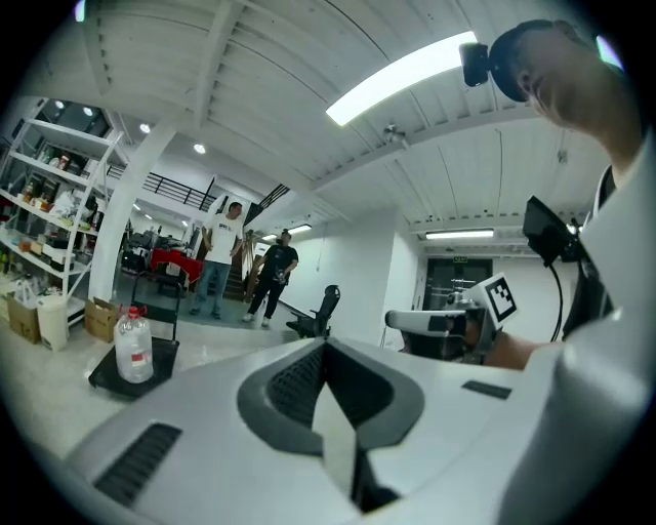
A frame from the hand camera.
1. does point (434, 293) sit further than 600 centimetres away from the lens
no
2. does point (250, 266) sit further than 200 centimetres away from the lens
yes
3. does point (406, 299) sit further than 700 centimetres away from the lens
no
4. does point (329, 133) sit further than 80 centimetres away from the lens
yes
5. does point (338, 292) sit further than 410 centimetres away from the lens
no
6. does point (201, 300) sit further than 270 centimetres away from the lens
no
